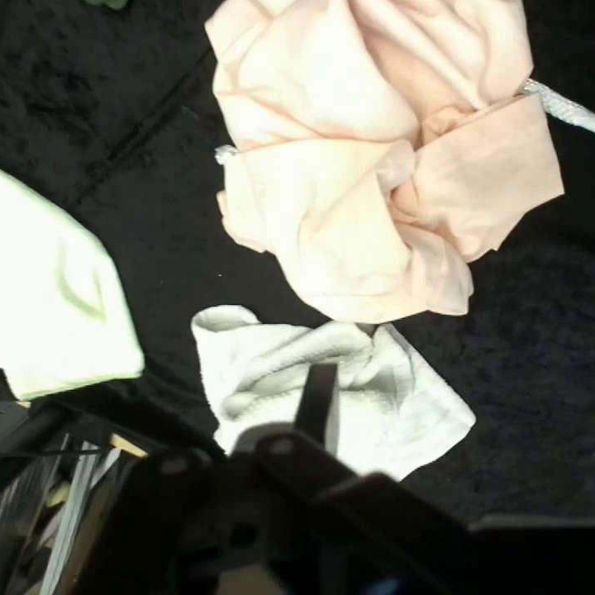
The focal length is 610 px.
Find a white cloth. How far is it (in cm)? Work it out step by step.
Pixel: (406, 418)
Opposite edges: (202, 378), (471, 411)
Size in the image = √((471 − 202)² + (411 − 378)²) = 271 px
Actual size ≈ 22.2 cm
Depth = focal length × actual size / size in the image = 610 × 22.2 / 271 = 50.0 cm
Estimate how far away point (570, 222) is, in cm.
43.8
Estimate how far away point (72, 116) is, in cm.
44.4
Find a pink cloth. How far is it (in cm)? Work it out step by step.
Pixel: (391, 170)
Opposite edges: (225, 167), (551, 143)
Size in the image = √((551 − 225)² + (167 − 143)²) = 327 px
Actual size ≈ 21.6 cm
Depth = focal length × actual size / size in the image = 610 × 21.6 / 327 = 40.3 cm
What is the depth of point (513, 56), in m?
0.374
